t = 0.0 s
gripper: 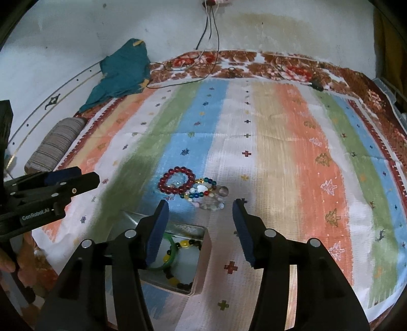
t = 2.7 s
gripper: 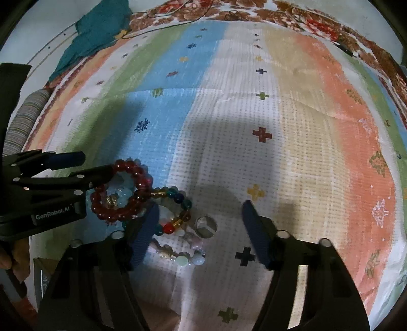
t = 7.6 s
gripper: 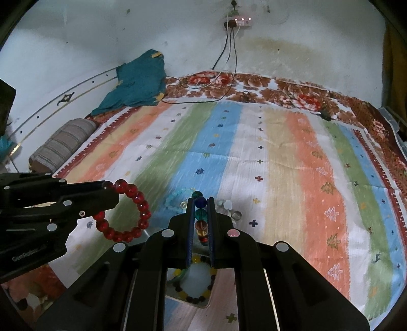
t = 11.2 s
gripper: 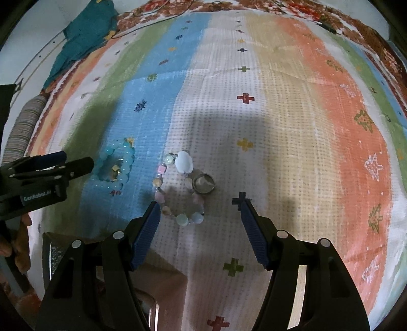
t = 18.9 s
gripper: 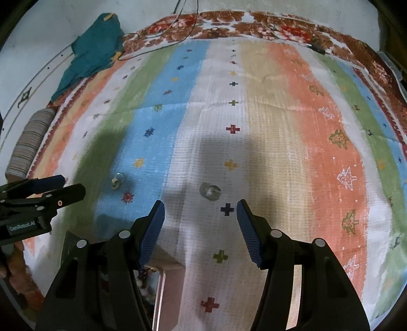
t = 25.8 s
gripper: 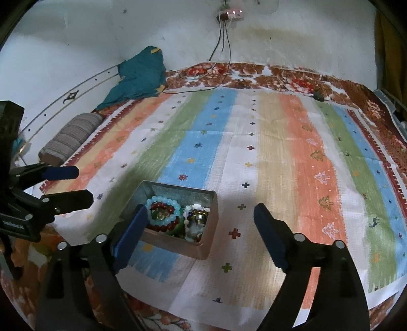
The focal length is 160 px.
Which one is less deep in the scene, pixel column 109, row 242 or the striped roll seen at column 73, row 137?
pixel column 109, row 242
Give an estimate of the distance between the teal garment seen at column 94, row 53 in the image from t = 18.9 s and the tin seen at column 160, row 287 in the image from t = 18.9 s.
0.945 m
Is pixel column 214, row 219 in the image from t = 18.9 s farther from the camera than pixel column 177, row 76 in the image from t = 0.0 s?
no
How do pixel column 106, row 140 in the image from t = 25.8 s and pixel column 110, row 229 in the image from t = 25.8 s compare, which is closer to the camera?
pixel column 110, row 229 in the image from t = 25.8 s
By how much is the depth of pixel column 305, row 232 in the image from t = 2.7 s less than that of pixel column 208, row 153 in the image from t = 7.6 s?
0.319 m
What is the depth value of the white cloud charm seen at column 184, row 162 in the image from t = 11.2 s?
0.151 m
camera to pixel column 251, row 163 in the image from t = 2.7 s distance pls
0.139 m
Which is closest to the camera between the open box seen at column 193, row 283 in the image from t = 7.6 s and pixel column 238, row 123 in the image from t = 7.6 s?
the open box seen at column 193, row 283 in the image from t = 7.6 s
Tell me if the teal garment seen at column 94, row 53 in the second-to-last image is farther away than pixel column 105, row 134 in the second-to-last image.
yes
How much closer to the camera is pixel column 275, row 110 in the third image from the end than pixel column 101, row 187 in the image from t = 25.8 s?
0.197 m
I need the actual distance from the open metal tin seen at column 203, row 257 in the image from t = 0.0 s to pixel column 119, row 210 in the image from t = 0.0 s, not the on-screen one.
0.206 m
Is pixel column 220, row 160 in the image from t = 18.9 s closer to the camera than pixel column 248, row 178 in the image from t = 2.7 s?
no
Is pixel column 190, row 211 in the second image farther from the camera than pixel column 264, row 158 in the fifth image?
no
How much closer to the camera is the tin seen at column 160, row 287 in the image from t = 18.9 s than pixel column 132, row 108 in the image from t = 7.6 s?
0.674 m
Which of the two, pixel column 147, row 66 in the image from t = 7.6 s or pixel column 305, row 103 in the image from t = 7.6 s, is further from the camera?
pixel column 147, row 66 in the image from t = 7.6 s
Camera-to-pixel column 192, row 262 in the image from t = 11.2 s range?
0.119 m
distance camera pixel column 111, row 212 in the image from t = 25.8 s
0.294 m
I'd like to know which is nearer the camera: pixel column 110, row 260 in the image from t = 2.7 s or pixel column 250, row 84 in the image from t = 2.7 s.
pixel column 110, row 260 in the image from t = 2.7 s
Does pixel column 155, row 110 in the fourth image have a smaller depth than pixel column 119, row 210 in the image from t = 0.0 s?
yes
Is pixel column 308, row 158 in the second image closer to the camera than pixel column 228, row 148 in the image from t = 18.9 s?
yes
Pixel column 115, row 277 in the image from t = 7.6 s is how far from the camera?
0.044 m
